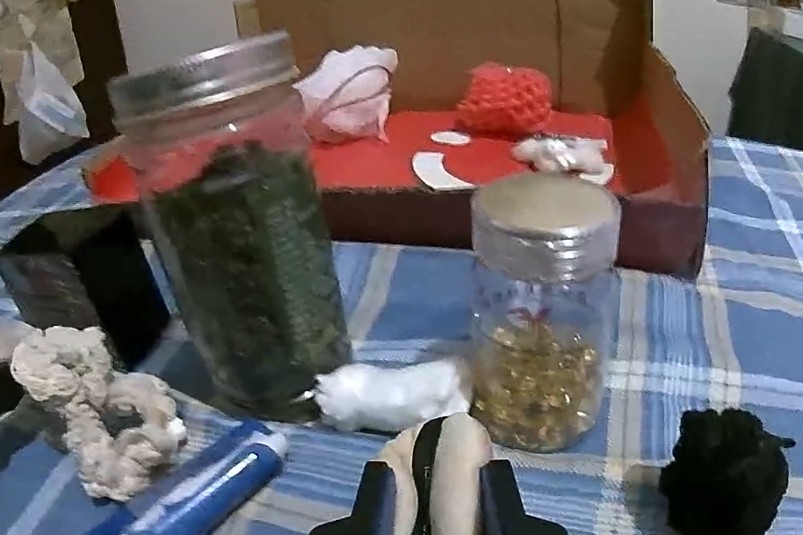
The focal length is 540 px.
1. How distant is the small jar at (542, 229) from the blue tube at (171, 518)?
5.2 inches
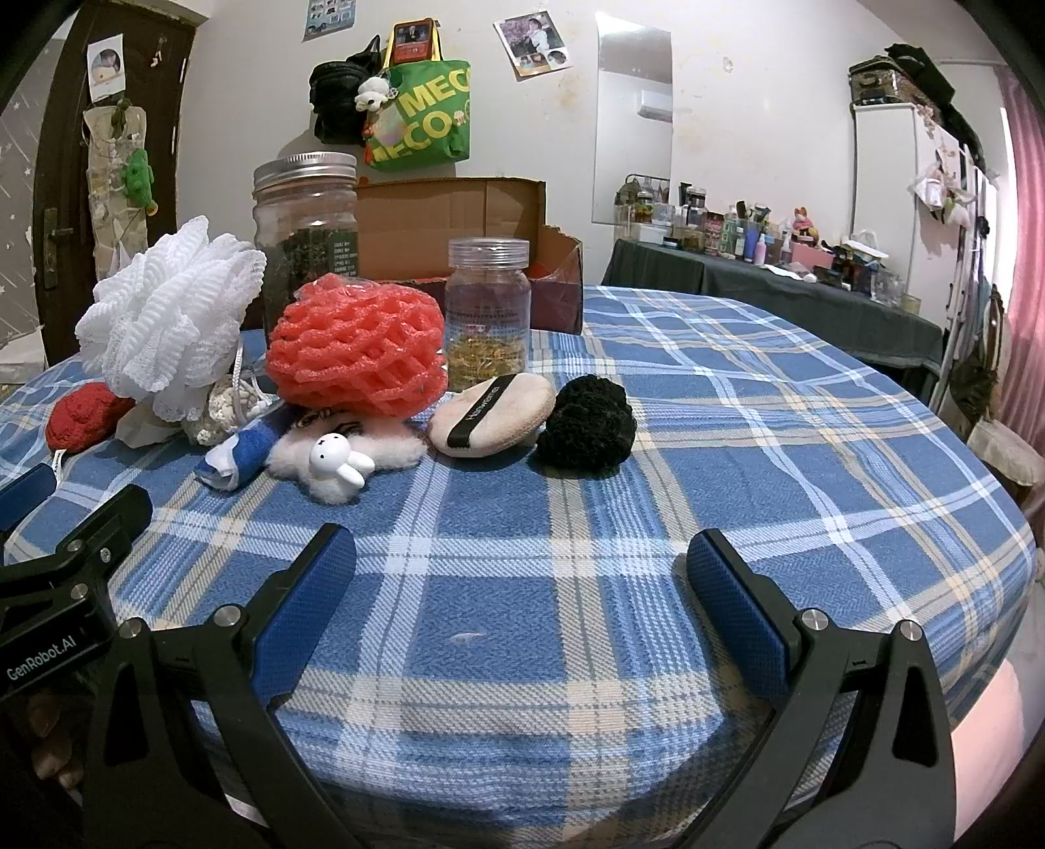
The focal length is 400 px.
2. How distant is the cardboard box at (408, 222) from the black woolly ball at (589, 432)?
18.4 inches
